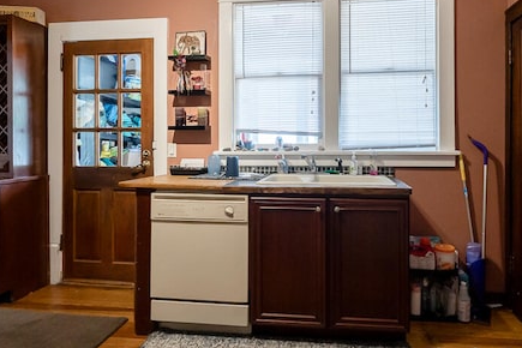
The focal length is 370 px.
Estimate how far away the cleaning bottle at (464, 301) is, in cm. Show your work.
Edge pixels: (464, 281), (464, 322)
True span ≈ 26.9 cm
Span in pixels = 322 − 281 = 41 px
Depth = focal length × true span / span in pixels = 370 × 26.9 / 41 = 242.8 cm
